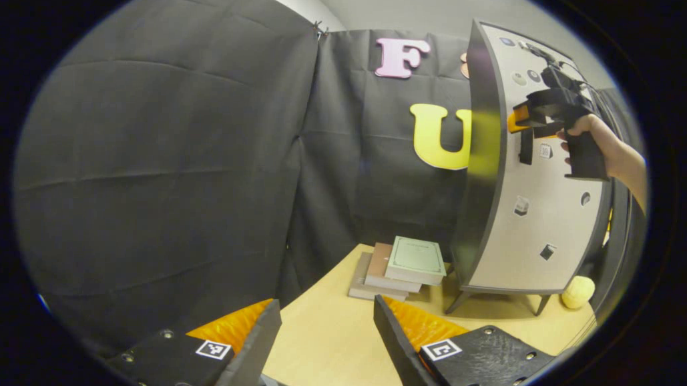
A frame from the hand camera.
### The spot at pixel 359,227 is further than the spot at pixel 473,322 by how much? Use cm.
~59.7 cm

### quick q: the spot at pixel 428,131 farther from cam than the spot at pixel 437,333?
Yes

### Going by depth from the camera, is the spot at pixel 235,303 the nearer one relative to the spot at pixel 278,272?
Yes

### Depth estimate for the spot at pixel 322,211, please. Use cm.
~102.9 cm

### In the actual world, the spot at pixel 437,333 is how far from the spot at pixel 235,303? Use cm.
~98.4 cm

